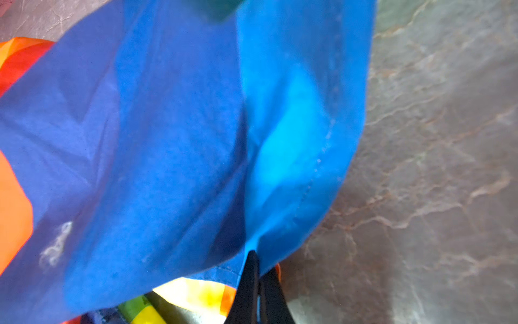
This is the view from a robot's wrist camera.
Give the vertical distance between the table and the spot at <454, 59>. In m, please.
About 0.000 meters.
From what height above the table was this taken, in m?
About 0.101 meters.
